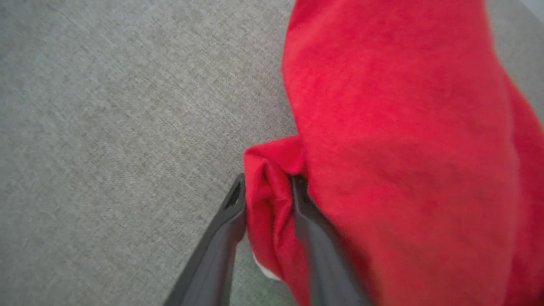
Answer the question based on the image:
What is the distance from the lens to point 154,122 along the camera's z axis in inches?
4.08

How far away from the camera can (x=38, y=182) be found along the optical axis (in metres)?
0.10

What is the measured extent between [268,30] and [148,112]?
3.05 inches

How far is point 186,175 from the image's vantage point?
4.02 inches

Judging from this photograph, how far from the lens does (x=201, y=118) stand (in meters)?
0.10

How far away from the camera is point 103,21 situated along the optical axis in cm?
10.8

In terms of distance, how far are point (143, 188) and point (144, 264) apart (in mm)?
36

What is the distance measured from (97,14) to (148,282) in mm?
141

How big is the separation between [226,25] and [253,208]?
0.10 m

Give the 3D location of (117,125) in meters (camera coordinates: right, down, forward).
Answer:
(-0.076, -0.013, 0.103)

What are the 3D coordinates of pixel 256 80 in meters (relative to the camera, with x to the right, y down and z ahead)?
(-0.007, -0.037, 0.111)

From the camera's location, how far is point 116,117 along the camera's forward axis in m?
0.10

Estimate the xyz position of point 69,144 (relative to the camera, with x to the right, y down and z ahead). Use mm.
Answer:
(-100, -4, 102)

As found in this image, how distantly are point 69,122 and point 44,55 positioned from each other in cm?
4.1

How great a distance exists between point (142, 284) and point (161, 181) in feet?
0.16

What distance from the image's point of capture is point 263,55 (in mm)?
113

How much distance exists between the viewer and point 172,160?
0.336 feet

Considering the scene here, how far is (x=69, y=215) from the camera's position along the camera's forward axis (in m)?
0.10
